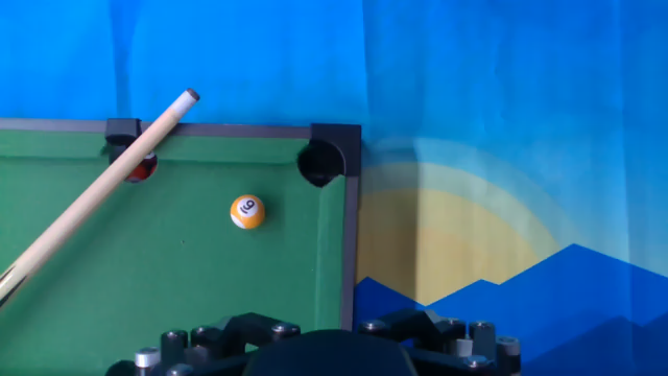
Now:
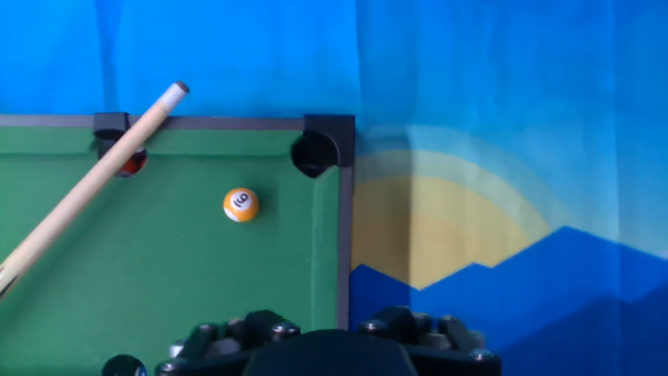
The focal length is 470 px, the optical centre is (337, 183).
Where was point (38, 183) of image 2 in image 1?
[49, 186]
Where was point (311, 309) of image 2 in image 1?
[315, 319]
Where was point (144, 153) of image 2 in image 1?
[154, 159]
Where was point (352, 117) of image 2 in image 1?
[358, 127]
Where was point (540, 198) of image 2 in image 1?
[547, 215]
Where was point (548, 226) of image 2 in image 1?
[557, 243]
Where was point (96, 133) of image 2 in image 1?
[108, 138]
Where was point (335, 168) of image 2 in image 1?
[341, 177]
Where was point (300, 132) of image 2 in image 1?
[306, 140]
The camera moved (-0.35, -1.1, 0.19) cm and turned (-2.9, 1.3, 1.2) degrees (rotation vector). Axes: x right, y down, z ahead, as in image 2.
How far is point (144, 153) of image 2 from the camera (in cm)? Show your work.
In image 1: (154, 159)
Lens distortion: small
With the camera's turn undone = (154, 159) rotated by (2.9, -1.3, -1.2) degrees = (140, 139)
Shift in y = 139 − 153 = -14 px
Pixels from centre = 139 − 183 = -44 px
Depth = (focal length × move down − pixels from centre × move ahead) / shift = (470 × (-1.1) − (-44) × 0.19) / (-14) = (-517 − (-8.36)) / (-14) = -508.64 / (-14) = 36.3 cm
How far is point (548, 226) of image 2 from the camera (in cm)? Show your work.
In image 1: (557, 243)
Lens distortion: small
With the camera's turn undone = (557, 243) rotated by (2.9, -1.3, -1.2) degrees = (544, 214)
Shift in y = 214 − 226 = -12 px
Pixels from centre = 214 − 183 = 31 px
Depth = (focal length × move down − pixels from centre × move ahead) / shift = (470 × (-1.1) − 31 × 0.19) / (-12) = (-517 − 5.89) / (-12) = -522.89 / (-12) = 43.6 cm
